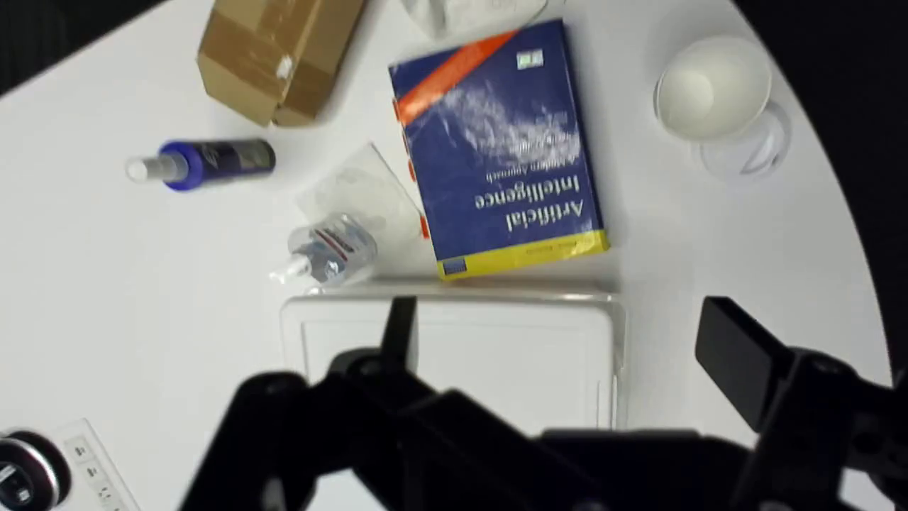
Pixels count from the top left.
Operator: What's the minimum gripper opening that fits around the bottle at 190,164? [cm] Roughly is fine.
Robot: 4 cm
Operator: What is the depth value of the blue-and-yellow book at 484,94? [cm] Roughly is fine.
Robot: 53 cm
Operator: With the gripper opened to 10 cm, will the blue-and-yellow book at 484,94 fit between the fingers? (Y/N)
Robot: N
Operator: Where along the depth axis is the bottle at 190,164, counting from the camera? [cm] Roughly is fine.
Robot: 50 cm
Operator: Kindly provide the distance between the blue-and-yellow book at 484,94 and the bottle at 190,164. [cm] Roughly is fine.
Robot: 29 cm
